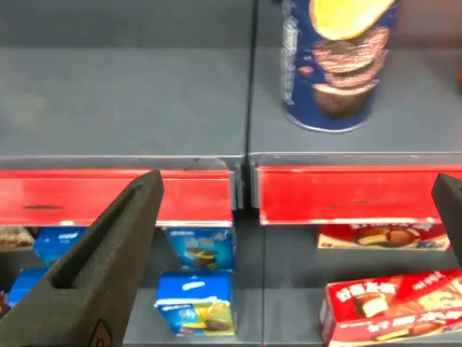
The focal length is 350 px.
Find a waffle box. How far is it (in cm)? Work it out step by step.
Position in the image: (194, 292)
Opposite edges: (155, 305), (231, 303)
Span in pixels = √((231 − 155)² + (305 − 303)²) = 76 px
Actual span ≈ 10.0 cm
Depth = focal length × actual span ÷ span in pixels = 350 × 10.0 ÷ 76 = 46.1 cm
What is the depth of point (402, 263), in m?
0.62
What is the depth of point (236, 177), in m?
0.24
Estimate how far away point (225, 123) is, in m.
0.25
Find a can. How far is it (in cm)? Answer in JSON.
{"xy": [337, 31], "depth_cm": 19.3}
